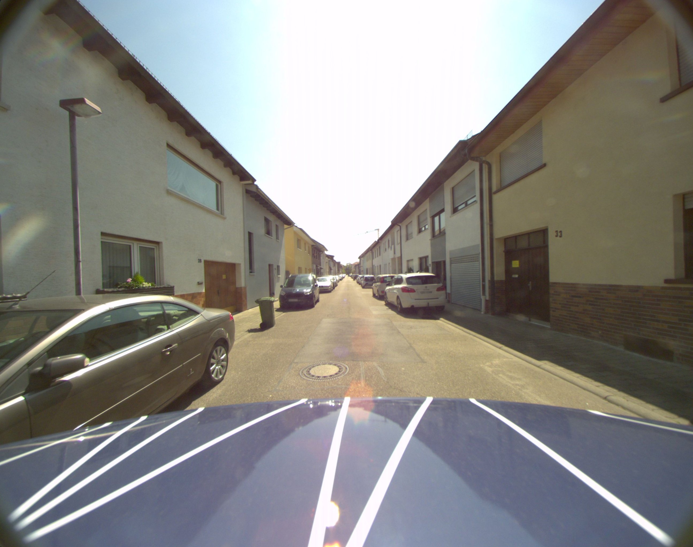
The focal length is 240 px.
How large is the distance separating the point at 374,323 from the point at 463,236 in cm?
542

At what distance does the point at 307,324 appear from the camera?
328 inches

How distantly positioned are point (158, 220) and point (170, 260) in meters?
1.08

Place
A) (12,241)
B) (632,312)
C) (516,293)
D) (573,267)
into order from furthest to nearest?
(516,293) > (573,267) > (632,312) > (12,241)

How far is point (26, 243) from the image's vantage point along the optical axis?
3696 mm

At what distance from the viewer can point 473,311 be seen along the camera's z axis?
9539 mm

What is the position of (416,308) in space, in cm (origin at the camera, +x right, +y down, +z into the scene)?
(250, 117, 887)

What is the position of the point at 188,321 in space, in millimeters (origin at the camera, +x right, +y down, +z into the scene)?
(-2142, 612, 3270)

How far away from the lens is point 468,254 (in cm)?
977

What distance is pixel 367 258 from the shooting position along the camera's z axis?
193ft

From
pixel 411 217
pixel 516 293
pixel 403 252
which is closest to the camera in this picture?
pixel 516 293

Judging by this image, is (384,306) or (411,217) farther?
(411,217)

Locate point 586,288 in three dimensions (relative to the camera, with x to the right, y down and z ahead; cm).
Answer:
(489, 24, 499)

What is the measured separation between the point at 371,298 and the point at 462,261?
24.3 ft

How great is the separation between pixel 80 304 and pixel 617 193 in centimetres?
989

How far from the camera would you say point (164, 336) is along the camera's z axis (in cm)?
308

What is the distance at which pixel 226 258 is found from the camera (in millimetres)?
9626

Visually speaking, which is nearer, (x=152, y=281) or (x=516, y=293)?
(x=152, y=281)

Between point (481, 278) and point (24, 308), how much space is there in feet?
36.0

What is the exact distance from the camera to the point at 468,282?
32.1 feet

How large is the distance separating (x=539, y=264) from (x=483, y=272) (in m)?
2.03

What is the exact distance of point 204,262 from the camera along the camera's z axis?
8226mm

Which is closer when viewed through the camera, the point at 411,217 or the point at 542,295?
the point at 542,295
